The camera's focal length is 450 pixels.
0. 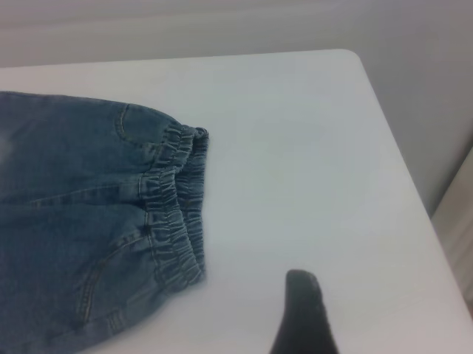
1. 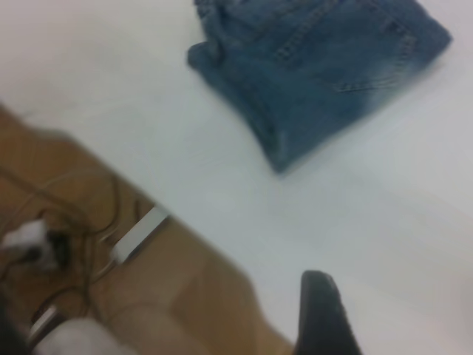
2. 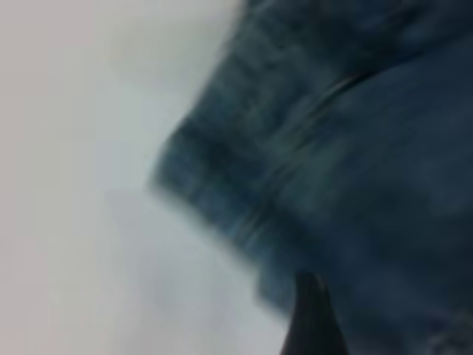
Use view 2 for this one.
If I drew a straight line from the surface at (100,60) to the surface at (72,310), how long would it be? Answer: 6.6 inches
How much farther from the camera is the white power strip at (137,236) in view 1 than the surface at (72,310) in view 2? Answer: 49.0 inches
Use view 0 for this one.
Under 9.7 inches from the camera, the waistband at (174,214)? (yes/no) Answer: no
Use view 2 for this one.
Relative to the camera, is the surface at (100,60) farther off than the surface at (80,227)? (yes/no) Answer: no
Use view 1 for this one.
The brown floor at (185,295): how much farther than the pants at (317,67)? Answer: 36.4 inches
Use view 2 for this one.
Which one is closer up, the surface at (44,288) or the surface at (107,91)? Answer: the surface at (107,91)
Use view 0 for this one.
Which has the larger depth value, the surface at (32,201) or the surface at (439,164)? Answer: the surface at (439,164)
